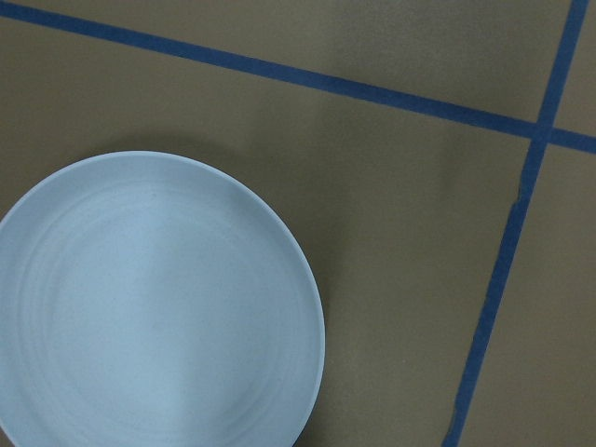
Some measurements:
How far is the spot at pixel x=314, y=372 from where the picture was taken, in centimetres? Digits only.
26.1
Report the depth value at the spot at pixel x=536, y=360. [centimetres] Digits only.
27.4
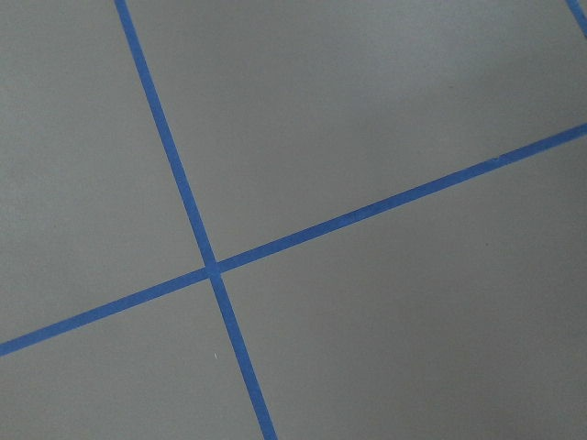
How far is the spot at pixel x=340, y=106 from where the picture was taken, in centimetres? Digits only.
38.9
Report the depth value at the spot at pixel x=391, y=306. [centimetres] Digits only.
35.7
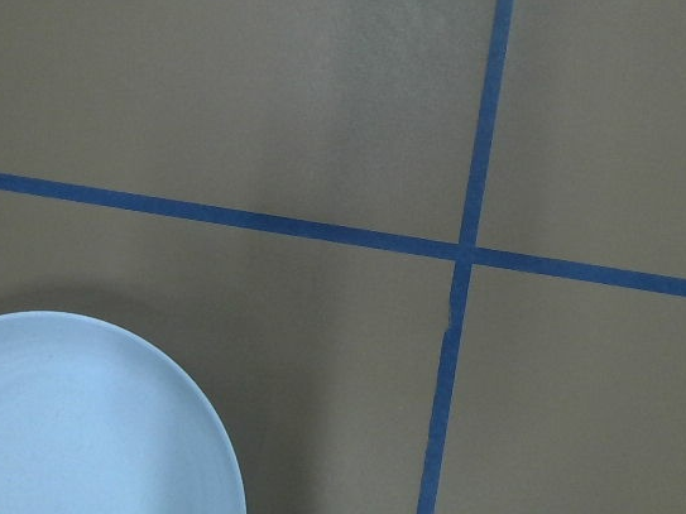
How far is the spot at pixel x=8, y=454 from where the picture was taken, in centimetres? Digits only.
32.6
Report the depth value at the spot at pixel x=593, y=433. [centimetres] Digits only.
33.2
